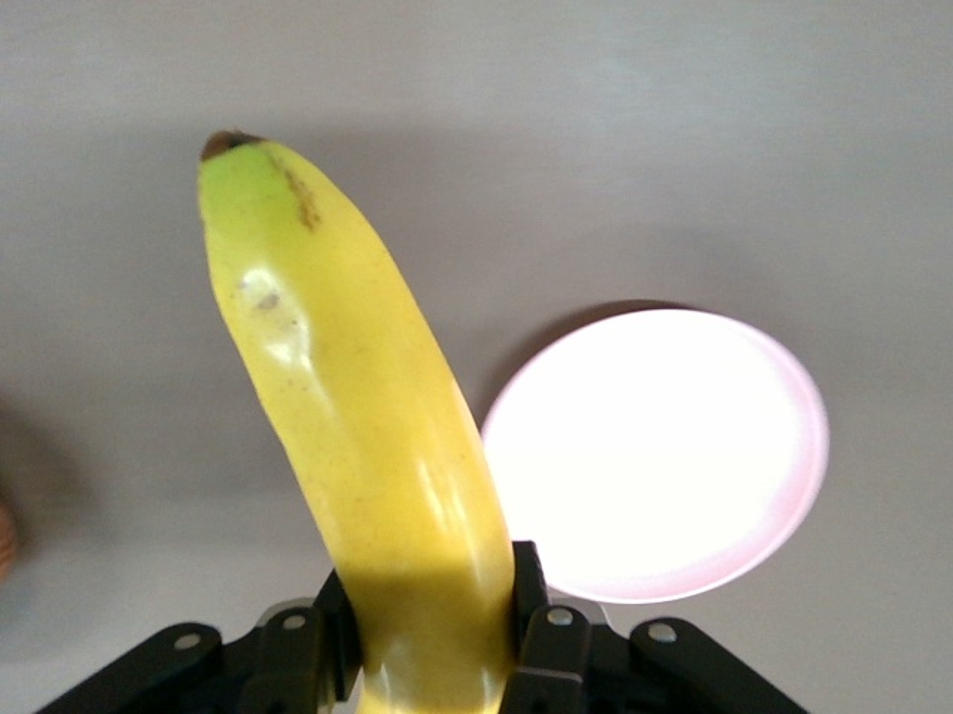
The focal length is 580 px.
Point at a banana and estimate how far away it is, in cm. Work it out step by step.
Pixel: (352, 378)
Opposite edges: (285, 446), (457, 386)
Apparent span = sqrt((457 - 285)**2 + (446 - 386)**2) = 182 px
Actual span ~ 3.5 cm
Depth = focal length * actual span / apparent span = 580 * 3.5 / 182 = 11.2 cm
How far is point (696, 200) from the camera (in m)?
0.296
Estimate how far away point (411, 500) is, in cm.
10.9
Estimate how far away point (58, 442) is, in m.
0.358
